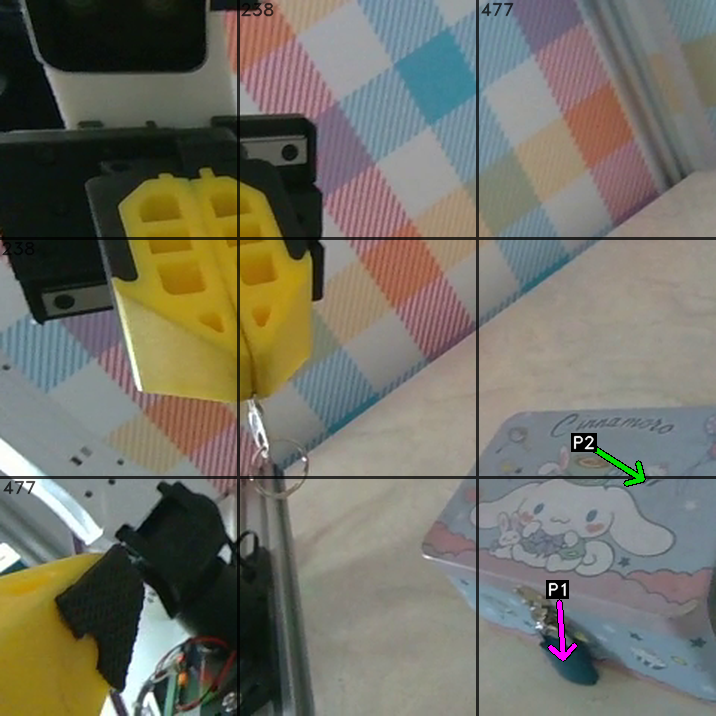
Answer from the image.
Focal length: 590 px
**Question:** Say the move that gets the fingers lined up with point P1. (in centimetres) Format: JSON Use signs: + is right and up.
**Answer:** {"right_cm": 8, "up_cm": -21}

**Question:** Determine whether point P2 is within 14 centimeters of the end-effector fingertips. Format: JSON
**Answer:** {"answer": false}

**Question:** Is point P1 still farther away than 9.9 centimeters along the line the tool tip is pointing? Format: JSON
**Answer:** {"answer": true}

